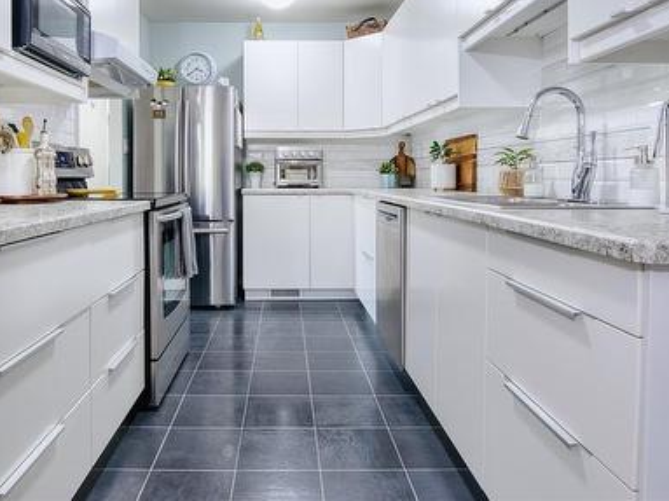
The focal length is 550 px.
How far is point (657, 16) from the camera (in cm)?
134.3
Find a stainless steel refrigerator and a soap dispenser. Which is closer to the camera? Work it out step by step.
Stainless steel refrigerator: at (198, 171), depth ~ 407.4 cm
Soap dispenser: at (643, 178), depth ~ 171.6 cm
Compare the depths: 171.6 < 407.4
Answer: soap dispenser
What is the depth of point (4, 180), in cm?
202.4
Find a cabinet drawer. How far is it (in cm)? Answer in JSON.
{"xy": [6, 302], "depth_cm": 124.0}
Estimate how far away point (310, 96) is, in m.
4.53
